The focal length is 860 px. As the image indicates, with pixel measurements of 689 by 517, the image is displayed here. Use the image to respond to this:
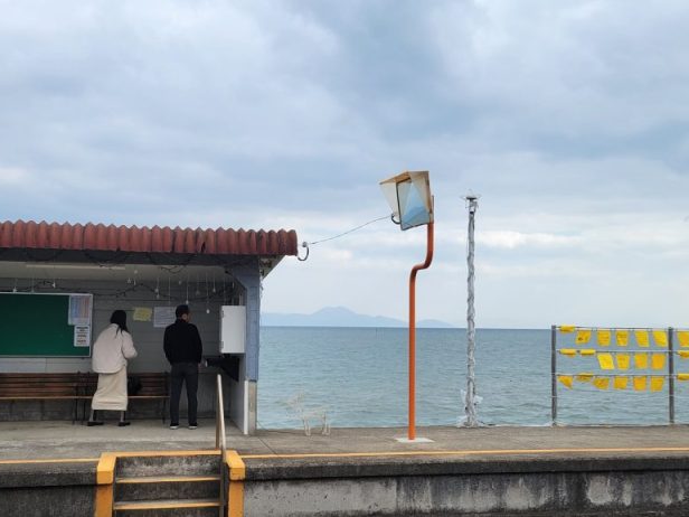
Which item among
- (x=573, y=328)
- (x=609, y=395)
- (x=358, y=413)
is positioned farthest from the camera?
(x=609, y=395)

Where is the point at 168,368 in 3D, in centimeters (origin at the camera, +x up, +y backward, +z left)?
(-170, -1327, 272)

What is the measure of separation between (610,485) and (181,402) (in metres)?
6.75

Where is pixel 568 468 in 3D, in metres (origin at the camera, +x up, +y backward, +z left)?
(-2.14, -8.77, -2.28)

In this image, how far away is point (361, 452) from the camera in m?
9.20

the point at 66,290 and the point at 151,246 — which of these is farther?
the point at 66,290

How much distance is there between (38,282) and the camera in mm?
12945

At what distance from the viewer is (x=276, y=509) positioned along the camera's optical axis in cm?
819

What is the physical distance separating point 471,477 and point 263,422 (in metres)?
20.6

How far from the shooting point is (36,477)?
7712 millimetres

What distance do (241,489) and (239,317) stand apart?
3.68 meters

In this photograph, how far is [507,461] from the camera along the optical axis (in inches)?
340

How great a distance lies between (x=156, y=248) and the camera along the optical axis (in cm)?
1068

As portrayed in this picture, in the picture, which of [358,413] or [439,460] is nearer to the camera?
[439,460]

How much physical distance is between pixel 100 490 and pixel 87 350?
5392 millimetres

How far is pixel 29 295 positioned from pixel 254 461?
604 cm

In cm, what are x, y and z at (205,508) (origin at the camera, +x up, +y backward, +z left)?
(-237, -814, 132)

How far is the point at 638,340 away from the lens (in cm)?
1254

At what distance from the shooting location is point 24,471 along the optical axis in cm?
770

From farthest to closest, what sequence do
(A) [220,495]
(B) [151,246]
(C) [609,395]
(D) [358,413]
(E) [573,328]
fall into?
(C) [609,395], (D) [358,413], (E) [573,328], (B) [151,246], (A) [220,495]

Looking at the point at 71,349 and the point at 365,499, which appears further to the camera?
the point at 71,349

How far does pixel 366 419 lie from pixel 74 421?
20506 millimetres

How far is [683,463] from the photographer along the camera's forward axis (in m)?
9.02
